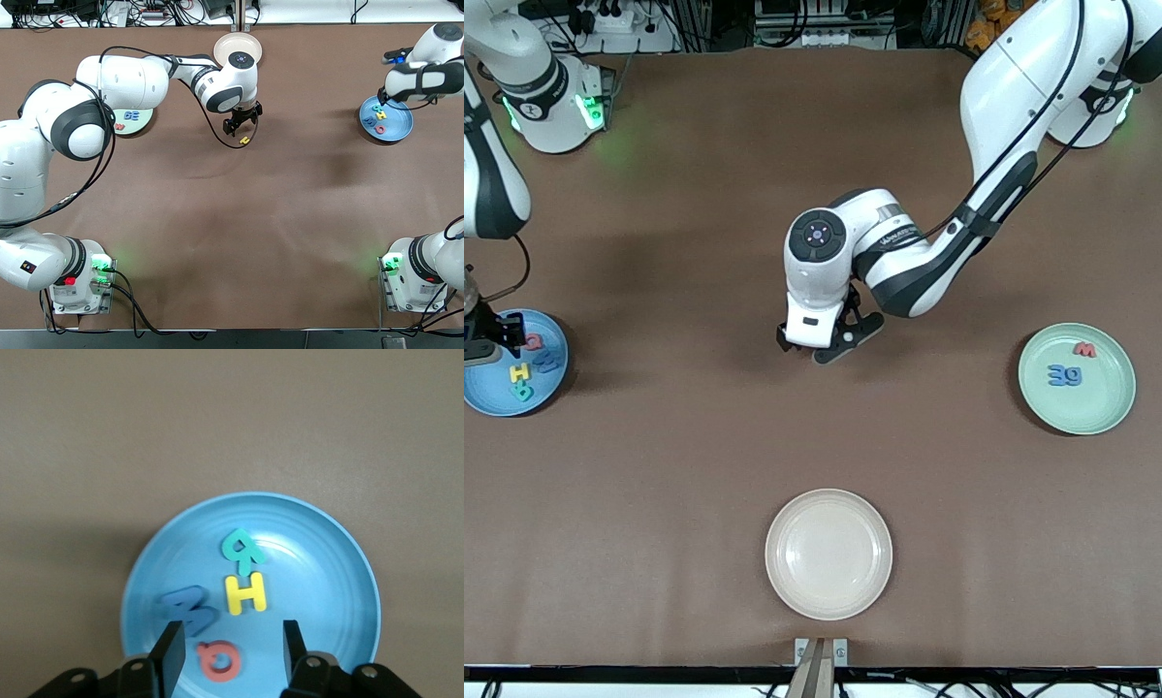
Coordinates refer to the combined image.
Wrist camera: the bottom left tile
In the wrist camera image, the vertical offset of the blue plate at pixel (330, 576) from the gripper's pointing line is 0.2in up.
The blue plate at pixel (330, 576) lies at roughly 9.9in from the camera.
Aligning the TCP with the blue plate at pixel (330, 576) requires a shift to the right.
